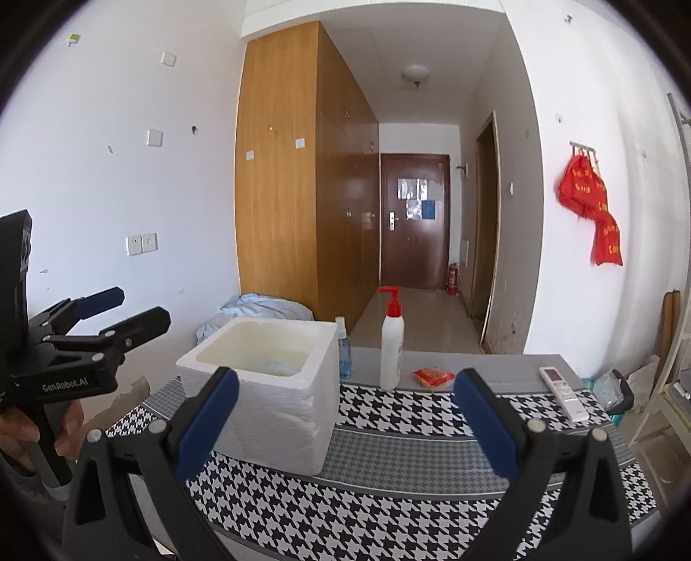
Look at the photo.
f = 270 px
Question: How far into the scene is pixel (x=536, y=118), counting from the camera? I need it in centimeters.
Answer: It's roughly 89.1 centimeters from the lens.

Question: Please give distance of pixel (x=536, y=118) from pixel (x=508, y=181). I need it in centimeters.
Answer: Close to 65.6 centimeters.

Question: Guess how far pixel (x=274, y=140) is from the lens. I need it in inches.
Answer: About 54.7 inches from the camera.

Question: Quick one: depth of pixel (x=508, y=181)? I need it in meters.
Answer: It's 1.517 meters away.

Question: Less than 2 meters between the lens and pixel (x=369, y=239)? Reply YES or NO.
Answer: NO

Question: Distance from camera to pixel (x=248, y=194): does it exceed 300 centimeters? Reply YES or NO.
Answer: NO

